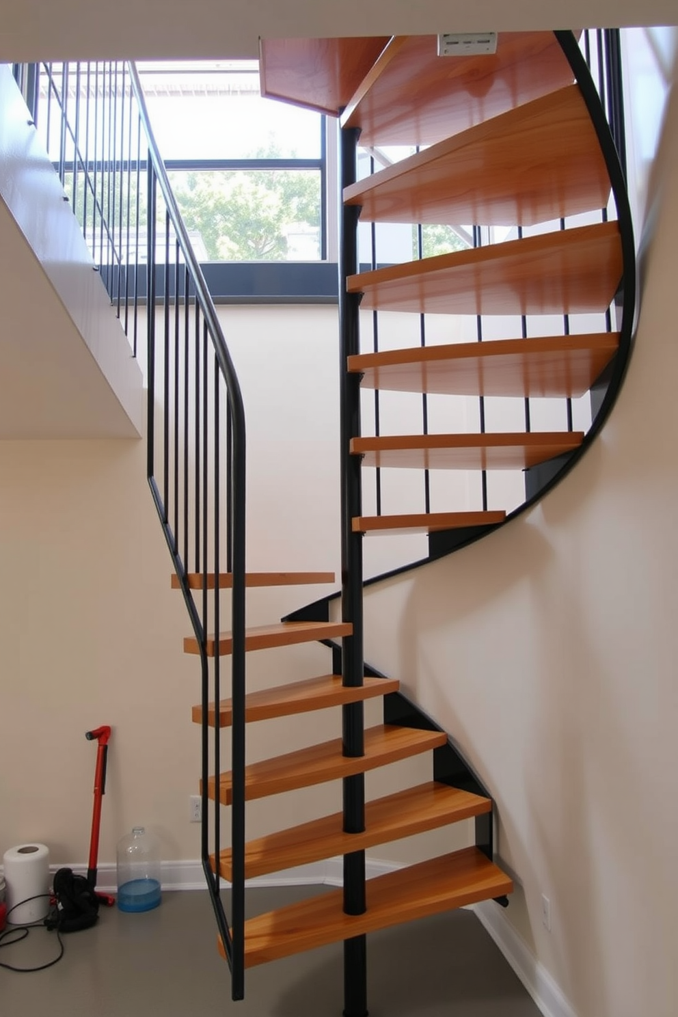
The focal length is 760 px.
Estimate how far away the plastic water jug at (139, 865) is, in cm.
312.7
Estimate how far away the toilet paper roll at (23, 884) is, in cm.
295.5
